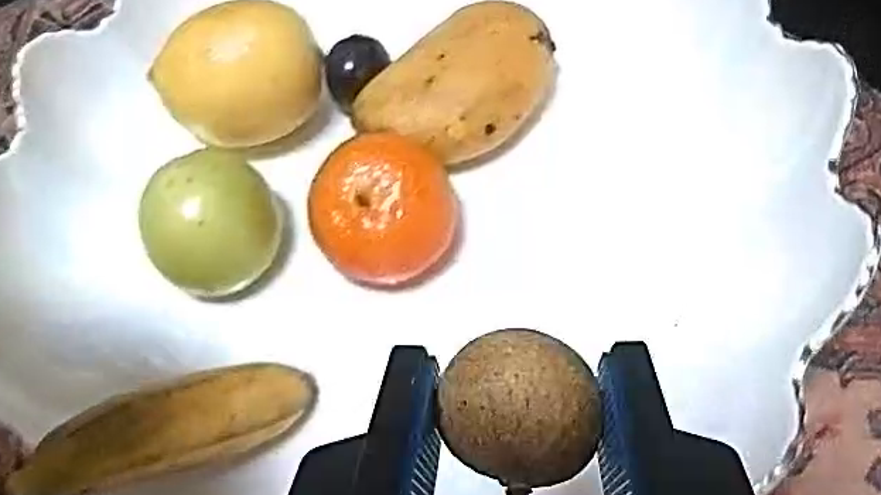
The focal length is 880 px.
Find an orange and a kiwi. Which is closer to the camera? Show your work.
Orange: at (379, 204), depth ~ 26.3 cm
Kiwi: at (521, 415), depth ~ 10.6 cm
Comparison: 10.6 < 26.3
Closer: kiwi
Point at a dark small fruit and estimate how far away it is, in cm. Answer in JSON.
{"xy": [357, 57], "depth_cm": 31.5}
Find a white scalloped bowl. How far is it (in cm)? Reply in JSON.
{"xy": [671, 204], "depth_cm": 28.8}
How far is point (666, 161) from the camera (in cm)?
29.5
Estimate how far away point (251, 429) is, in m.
0.230
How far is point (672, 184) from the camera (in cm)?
29.1
